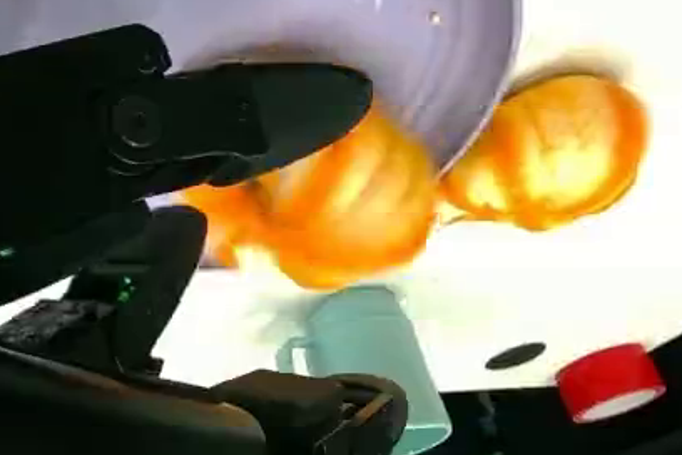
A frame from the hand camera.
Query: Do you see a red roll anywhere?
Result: yes
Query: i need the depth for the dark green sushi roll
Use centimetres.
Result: I can't spot any dark green sushi roll.
